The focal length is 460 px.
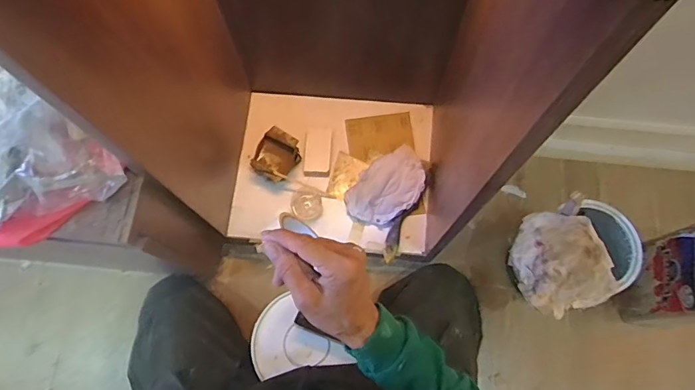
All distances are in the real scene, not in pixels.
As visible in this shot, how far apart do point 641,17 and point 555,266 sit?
580 millimetres

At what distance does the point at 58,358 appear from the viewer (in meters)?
0.921

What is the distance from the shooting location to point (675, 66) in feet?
3.763

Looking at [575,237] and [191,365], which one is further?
[575,237]

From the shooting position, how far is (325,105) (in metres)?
1.012

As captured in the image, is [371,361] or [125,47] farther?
[125,47]

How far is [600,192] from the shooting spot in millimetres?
1061

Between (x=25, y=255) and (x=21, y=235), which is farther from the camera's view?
(x=25, y=255)

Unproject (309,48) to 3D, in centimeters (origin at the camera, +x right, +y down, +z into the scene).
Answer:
(-7.1, -27.8, 86.6)

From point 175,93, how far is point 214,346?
1.336 feet

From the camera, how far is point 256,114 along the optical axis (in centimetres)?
99.8

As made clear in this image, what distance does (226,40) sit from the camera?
0.826 meters

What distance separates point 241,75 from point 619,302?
2.962ft

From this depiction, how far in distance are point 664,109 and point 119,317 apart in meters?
1.516

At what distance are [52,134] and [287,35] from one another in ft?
1.445

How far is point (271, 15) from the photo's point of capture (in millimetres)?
809

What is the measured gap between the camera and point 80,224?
58.7cm

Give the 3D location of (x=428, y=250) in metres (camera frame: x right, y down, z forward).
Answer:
(0.159, 0.108, 0.893)

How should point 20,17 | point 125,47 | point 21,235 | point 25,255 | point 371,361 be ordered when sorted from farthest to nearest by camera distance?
point 25,255 → point 21,235 → point 125,47 → point 371,361 → point 20,17

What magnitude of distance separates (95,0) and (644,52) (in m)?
1.217

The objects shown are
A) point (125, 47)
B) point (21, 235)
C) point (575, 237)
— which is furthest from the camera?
point (575, 237)

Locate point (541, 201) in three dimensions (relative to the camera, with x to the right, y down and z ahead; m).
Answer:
(0.437, 0.016, 1.031)

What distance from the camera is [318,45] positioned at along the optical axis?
0.848m
